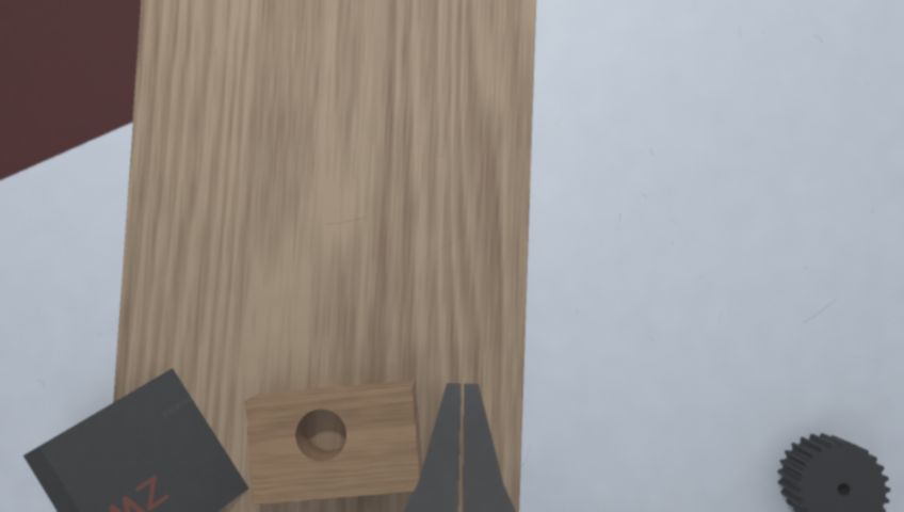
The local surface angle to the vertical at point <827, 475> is 90°.
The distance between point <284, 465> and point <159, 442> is 7.1 cm.
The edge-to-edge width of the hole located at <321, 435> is 2.6 cm.
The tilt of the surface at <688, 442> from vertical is 90°.
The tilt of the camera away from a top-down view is 3°.
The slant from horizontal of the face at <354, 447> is 0°.
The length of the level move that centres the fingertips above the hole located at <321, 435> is 8.4 cm.
